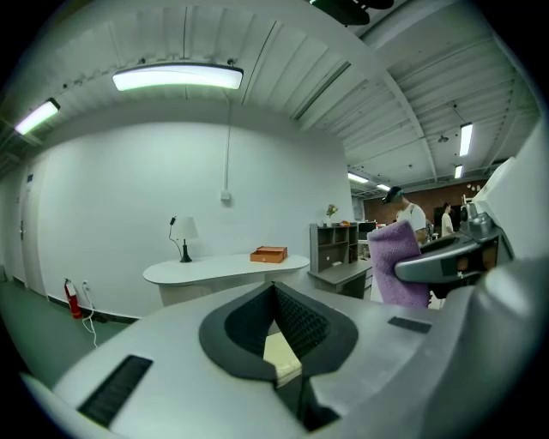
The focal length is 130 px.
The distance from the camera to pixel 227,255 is 1193 millimetres.
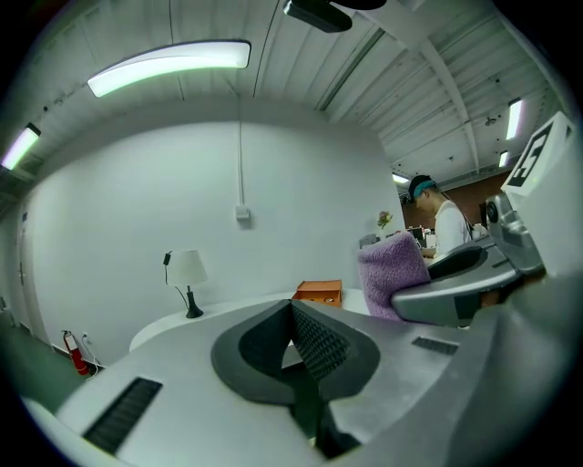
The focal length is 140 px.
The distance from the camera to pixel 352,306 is 588 millimetres.
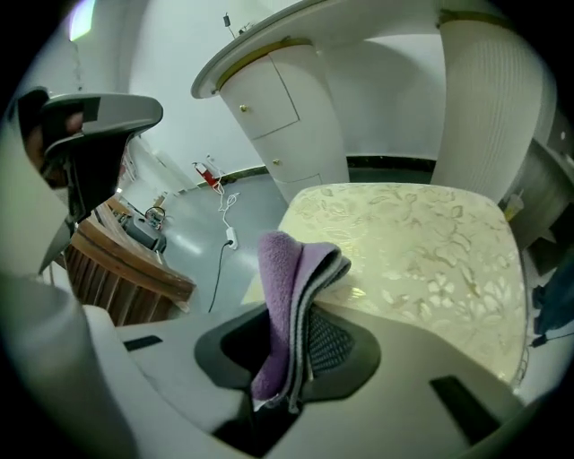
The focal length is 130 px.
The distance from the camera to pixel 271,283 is 88 millimetres.
